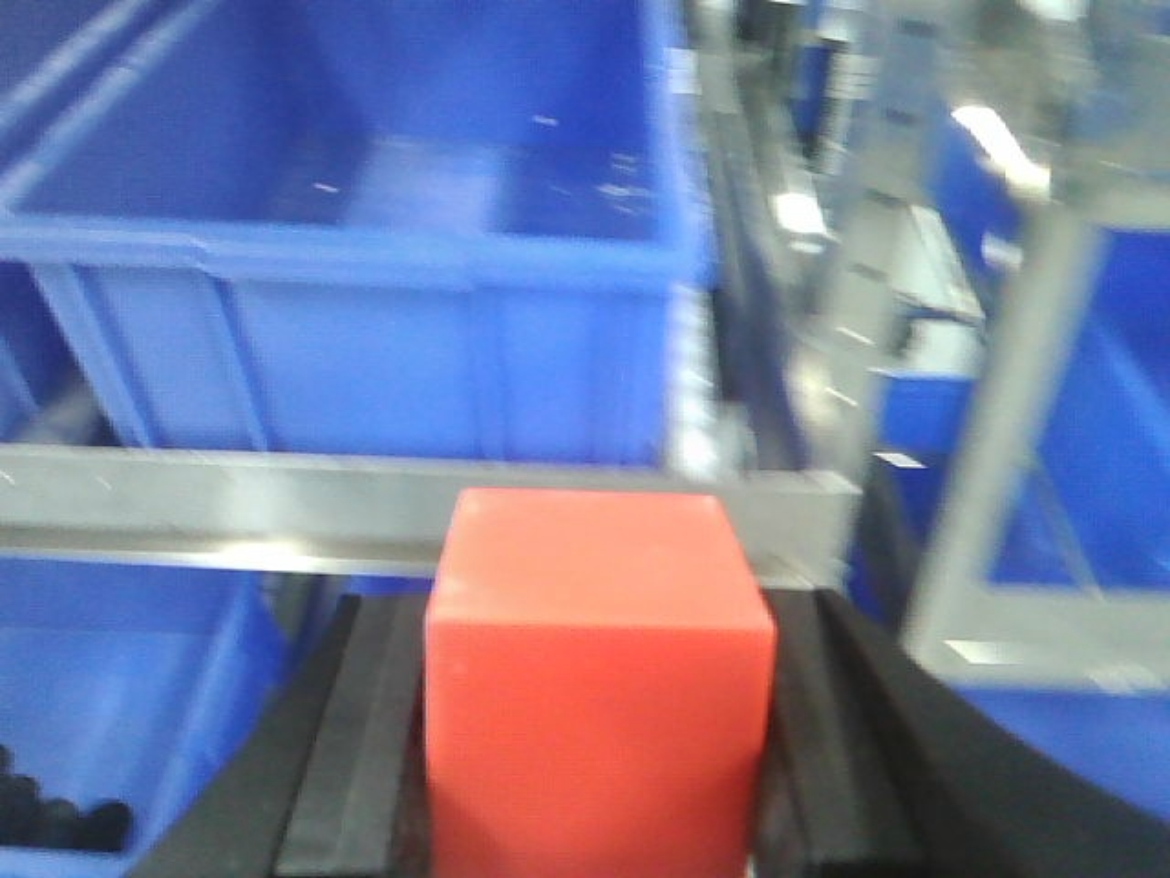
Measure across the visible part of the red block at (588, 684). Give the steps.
Physical span ≈ 3.2 cm
Edges: (426, 684), (770, 684)
Apparent span = 770 − 426 = 344 px
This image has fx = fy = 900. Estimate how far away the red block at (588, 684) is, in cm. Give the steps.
Depth = focal length × physical span ÷ apparent span = 900 × 3.2 ÷ 344 = 8.4 cm
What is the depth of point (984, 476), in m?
0.620
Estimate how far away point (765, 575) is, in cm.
58.5
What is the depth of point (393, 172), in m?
0.869
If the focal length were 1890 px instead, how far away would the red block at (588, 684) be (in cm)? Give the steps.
Depth = focal length × physical span ÷ apparent span = 1890 × 3.2 ÷ 344 = 17.6 cm
